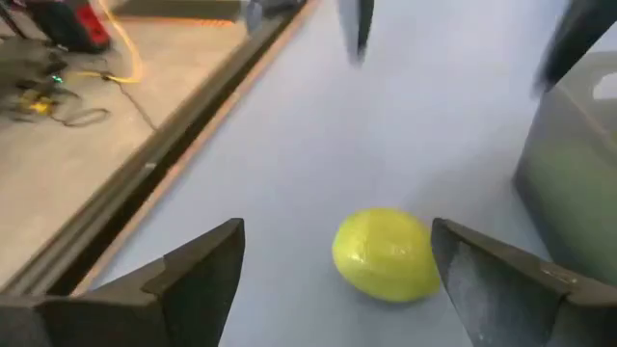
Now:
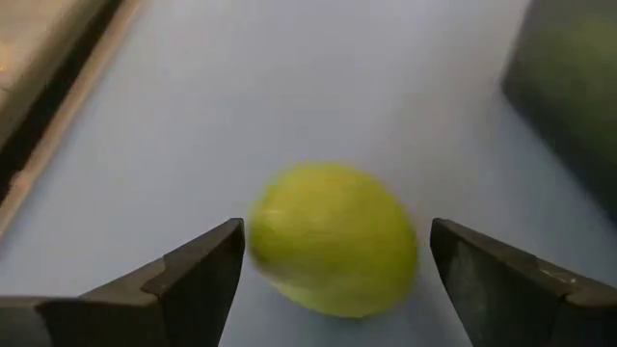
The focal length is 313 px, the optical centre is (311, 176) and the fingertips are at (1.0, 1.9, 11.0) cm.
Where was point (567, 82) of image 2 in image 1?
[554, 191]
